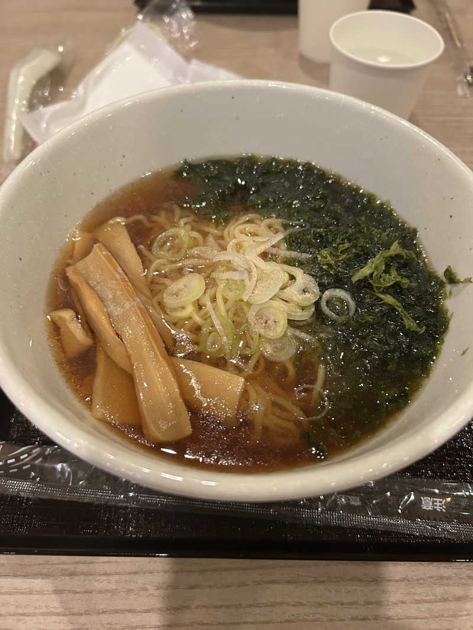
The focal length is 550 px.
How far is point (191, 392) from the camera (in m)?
0.219
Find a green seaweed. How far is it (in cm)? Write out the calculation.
Pixel: (349, 264)
Opposite edges: (253, 156), (412, 393)
Apparent size = √((412 - 253)² + (393 - 156)²) = 285 px
Physical size ≈ 12.8 cm
Distance = focal length · physical size / apparent size = 550 · 12.8 / 285 = 24.7 cm
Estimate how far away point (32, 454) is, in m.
0.213
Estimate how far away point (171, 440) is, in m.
0.209
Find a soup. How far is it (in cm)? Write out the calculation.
Pixel: (246, 314)
Opposite edges: (47, 304), (444, 317)
Apparent size = √((444 - 47)² + (317 - 304)²) = 397 px
Physical size ≈ 17.4 cm
Distance = focal length · physical size / apparent size = 550 · 17.4 / 397 = 24.1 cm
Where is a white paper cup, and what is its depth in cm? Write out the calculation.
Pixel: (383, 57)
Opposite edges: (331, 52), (434, 59)
Apparent size = √((434 - 331)² + (59 - 52)²) = 103 px
Physical size ≈ 6.3 cm
Distance = focal length · physical size / apparent size = 550 · 6.3 / 103 = 33.6 cm
